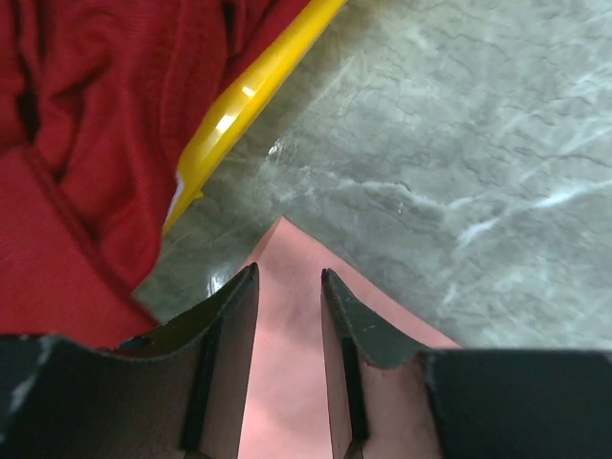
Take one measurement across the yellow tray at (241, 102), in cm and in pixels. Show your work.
Real size ≈ 1.2 cm
Edges: (223, 92), (256, 116)
Size in the image = √((256 − 223)² + (116 − 92)²) = 41 px
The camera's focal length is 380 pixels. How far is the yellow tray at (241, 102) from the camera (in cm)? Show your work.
Depth = focal length × real size ÷ size in the image = 380 × 1.2 ÷ 41 = 11.1 cm
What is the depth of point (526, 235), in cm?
17.7
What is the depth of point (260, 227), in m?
0.175
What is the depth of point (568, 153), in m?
0.171
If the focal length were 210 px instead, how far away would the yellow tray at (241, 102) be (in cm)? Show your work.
Depth = focal length × real size ÷ size in the image = 210 × 1.2 ÷ 41 = 6.1 cm
